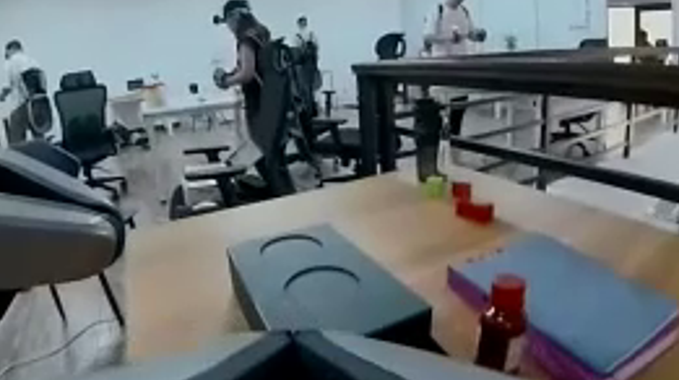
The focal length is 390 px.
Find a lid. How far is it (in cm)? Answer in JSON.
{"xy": [326, 282], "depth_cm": 41.2}
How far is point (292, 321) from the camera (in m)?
0.346
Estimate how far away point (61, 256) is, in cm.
12.7
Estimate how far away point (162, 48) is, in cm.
536.5
